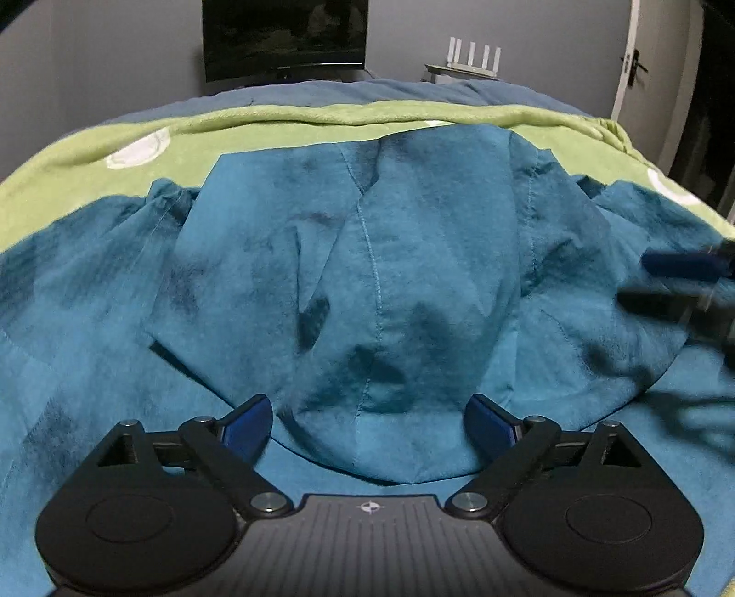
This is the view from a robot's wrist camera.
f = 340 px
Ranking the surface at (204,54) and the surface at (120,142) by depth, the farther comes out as the surface at (204,54).
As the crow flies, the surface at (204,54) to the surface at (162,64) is 36.2 cm.
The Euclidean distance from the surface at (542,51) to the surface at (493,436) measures 220.4 cm.
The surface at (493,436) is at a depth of 10.8 cm.
